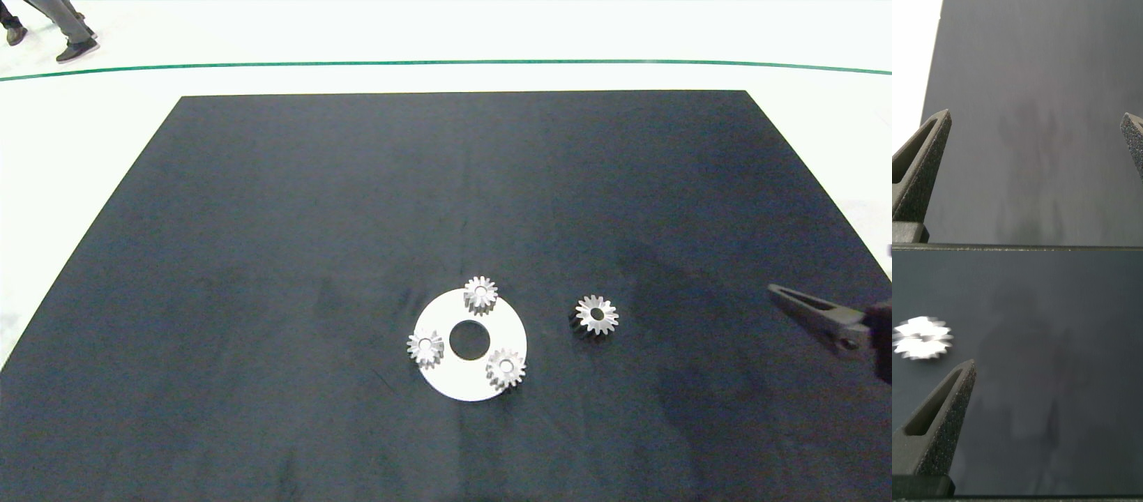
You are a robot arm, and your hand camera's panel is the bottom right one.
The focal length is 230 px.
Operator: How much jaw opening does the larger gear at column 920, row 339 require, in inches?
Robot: about 2.7 in
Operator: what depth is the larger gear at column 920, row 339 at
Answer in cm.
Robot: about 27.6 cm
